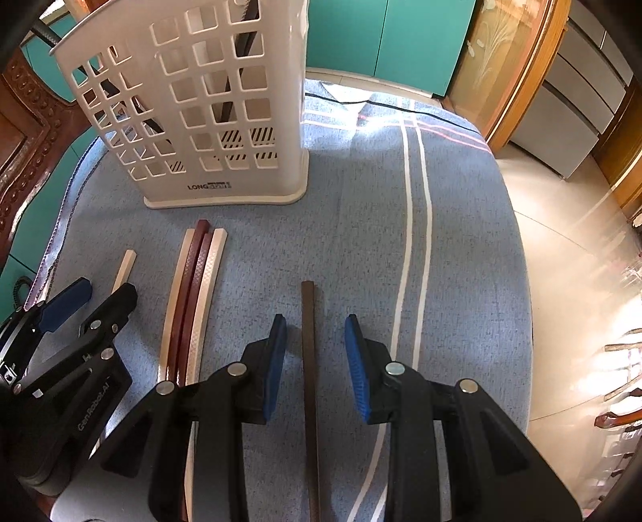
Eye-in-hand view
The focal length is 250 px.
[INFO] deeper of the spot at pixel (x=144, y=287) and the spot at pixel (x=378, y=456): The spot at pixel (x=144, y=287)
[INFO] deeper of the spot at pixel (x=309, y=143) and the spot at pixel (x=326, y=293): The spot at pixel (x=309, y=143)
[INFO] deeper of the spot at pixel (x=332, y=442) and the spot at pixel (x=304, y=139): The spot at pixel (x=304, y=139)
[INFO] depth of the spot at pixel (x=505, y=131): 68.9 centimetres
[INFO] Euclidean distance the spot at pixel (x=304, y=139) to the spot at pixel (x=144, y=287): 16.5 centimetres
